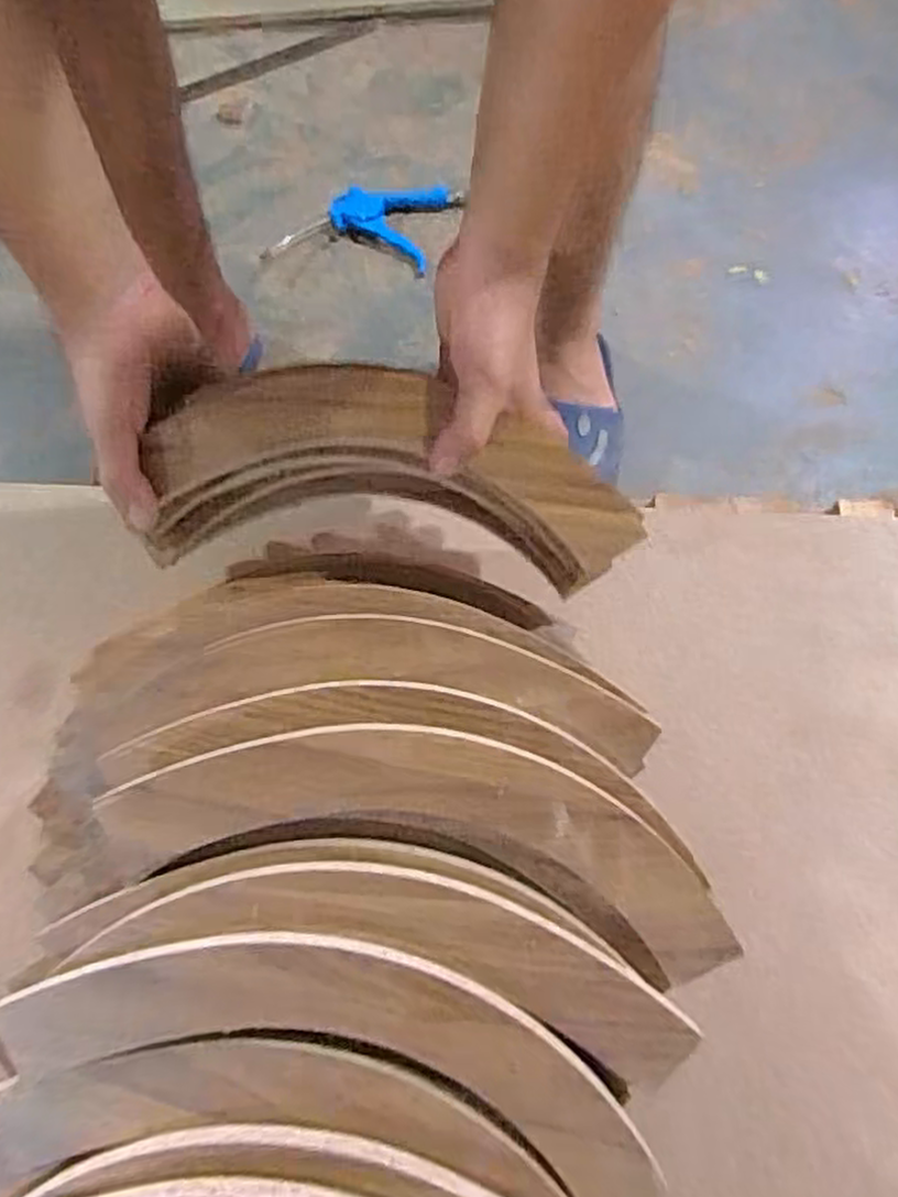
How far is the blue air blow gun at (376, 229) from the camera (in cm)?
96.9
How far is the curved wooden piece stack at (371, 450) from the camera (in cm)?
54.6
